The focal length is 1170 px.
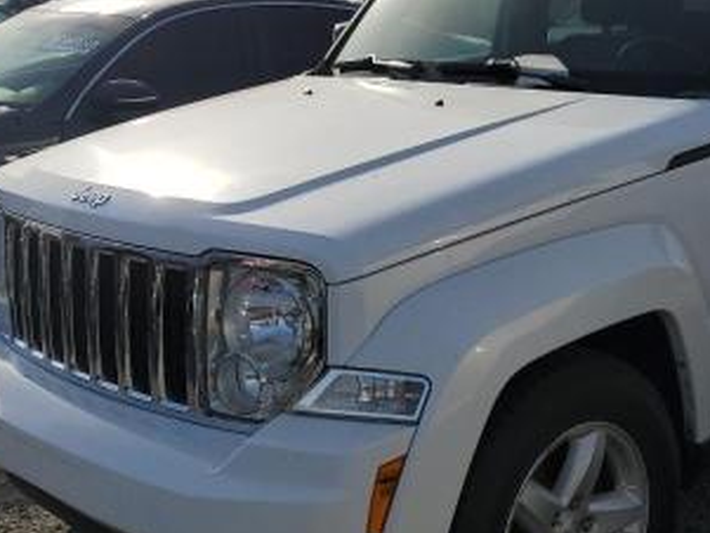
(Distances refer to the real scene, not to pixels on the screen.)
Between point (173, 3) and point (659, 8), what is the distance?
3.47 metres

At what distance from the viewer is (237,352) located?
8.08ft

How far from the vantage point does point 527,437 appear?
8.21ft

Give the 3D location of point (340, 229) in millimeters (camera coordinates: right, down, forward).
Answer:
(-26, -74, 2377)

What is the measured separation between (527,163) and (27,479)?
1.37m

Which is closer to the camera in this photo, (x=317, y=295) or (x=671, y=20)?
(x=317, y=295)

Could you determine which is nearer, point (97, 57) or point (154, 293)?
point (154, 293)

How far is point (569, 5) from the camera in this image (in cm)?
361

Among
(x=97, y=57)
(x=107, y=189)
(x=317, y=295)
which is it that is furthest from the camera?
(x=97, y=57)

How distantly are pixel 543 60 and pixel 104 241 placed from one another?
1428mm

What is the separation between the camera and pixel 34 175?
10.4 ft

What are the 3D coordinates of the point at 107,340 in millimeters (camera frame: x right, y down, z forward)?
(-558, 169, 2761)

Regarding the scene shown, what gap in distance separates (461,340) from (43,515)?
2.11 meters

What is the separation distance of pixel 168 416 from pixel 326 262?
550 mm

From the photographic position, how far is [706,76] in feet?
10.3

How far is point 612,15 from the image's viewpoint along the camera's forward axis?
136 inches

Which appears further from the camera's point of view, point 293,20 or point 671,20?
point 293,20

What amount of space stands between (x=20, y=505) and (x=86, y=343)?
1.44m

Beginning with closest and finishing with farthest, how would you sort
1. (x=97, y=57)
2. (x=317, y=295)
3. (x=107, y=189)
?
(x=317, y=295)
(x=107, y=189)
(x=97, y=57)

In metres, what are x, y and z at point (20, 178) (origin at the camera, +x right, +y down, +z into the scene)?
(-0.87, -0.23, 3.22)

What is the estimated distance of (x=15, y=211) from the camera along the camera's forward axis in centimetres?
314

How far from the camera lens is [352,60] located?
4104mm

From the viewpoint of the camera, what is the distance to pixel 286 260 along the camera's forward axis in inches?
93.8
